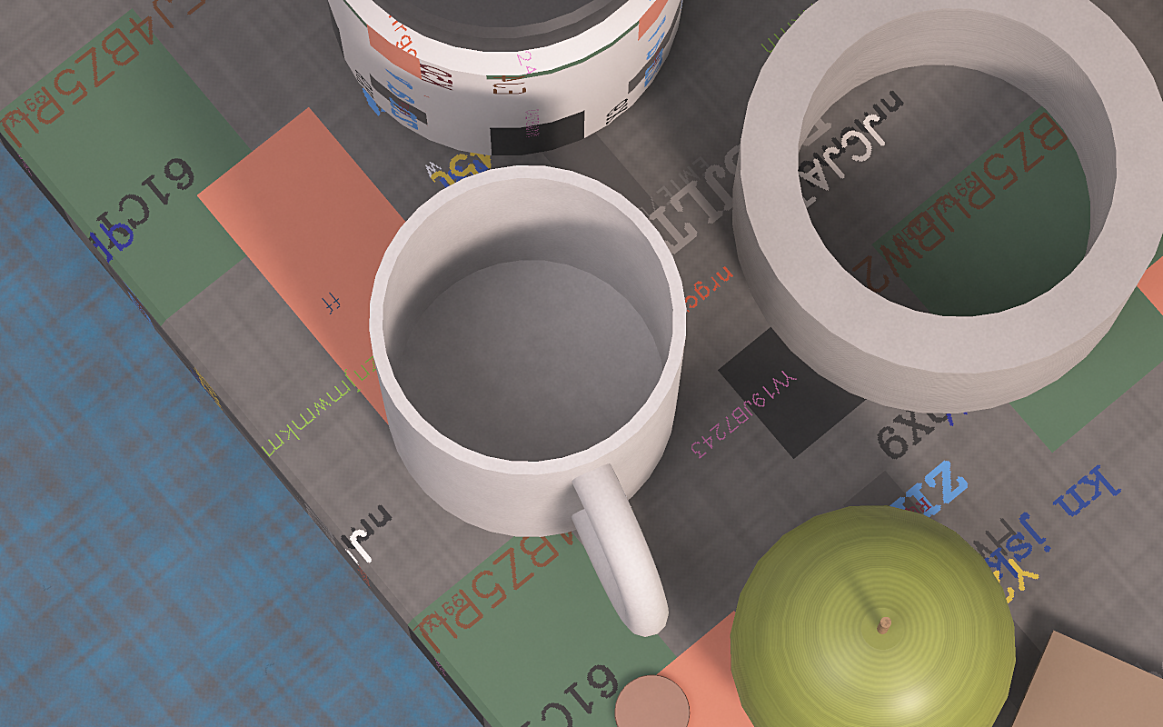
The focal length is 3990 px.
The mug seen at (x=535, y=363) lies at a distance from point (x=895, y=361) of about 9.6 cm.
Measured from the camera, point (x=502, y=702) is 96.9 cm away.
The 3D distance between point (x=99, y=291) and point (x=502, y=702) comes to 78.3 cm.
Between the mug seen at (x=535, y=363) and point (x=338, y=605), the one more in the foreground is the mug seen at (x=535, y=363).
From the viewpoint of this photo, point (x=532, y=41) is 91.0 cm away.
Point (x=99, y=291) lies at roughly 172.0 cm from the camera.
